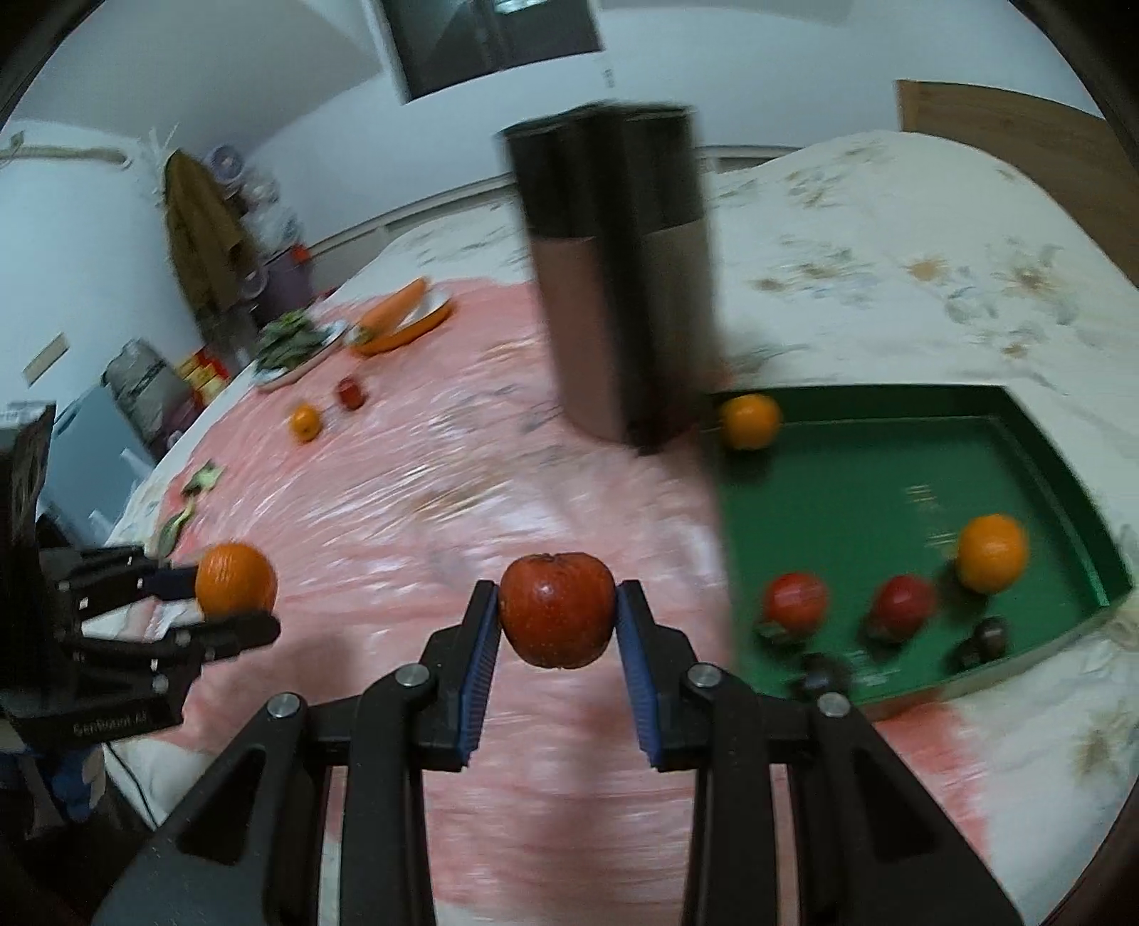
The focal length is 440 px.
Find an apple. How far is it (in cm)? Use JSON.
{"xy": [557, 610], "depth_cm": 10.3}
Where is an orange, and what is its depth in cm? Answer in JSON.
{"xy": [235, 578], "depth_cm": 14.7}
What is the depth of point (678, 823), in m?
0.120
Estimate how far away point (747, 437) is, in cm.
25.8
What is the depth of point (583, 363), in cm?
29.8
